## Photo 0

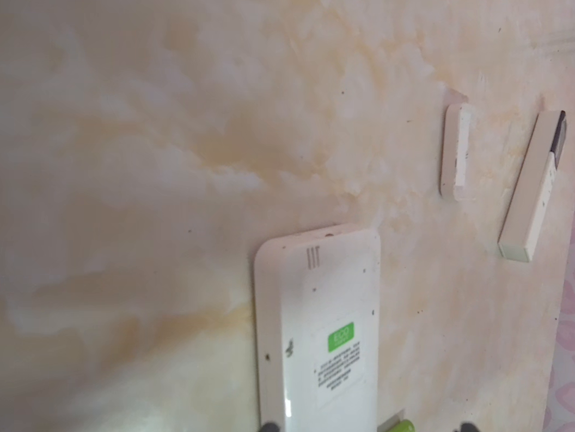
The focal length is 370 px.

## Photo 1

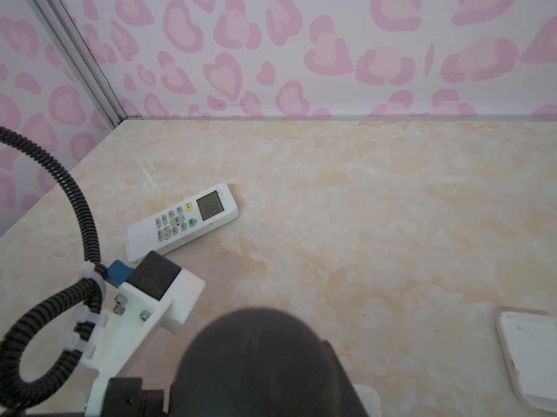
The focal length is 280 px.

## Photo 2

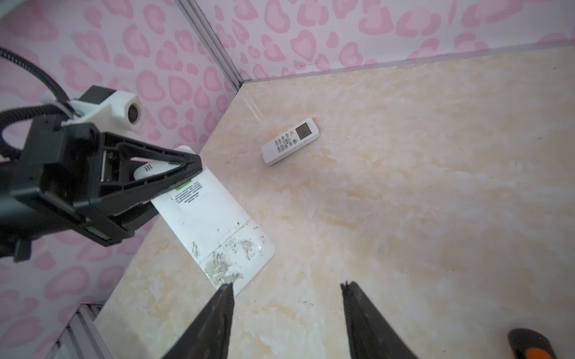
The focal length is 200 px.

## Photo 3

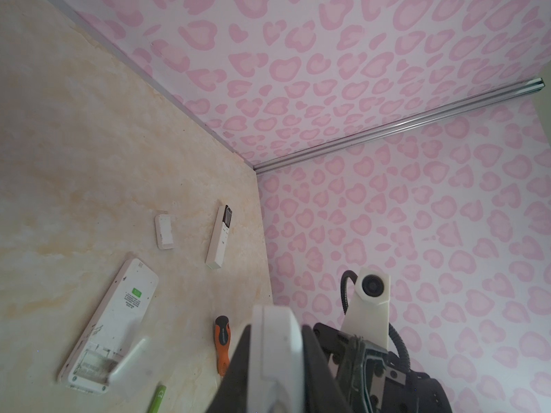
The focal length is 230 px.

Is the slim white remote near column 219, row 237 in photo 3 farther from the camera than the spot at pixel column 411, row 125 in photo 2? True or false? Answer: True
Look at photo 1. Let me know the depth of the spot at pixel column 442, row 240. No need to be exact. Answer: 27 cm
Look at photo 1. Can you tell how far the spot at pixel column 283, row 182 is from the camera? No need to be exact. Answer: 35 cm
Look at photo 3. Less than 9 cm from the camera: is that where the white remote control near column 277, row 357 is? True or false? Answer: True
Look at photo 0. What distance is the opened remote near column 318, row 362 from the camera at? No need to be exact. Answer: 14 cm
